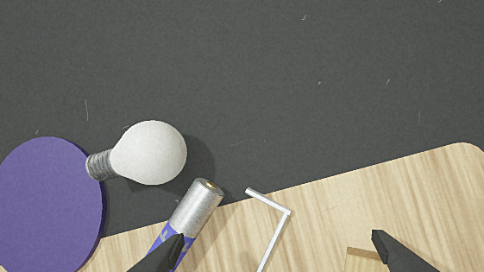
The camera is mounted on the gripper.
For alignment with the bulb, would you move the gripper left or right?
Left
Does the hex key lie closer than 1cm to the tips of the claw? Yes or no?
No
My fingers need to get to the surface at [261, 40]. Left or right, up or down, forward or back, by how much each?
Left: 0.9cm, up: 8.6cm and forward: 7.0cm
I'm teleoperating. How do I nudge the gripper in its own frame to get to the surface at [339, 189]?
Right: 3.3cm, up: 1.2cm and forward: 2.4cm
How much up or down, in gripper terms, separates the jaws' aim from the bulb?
Up: 3.2cm
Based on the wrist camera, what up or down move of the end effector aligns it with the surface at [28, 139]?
Up: 2.1cm
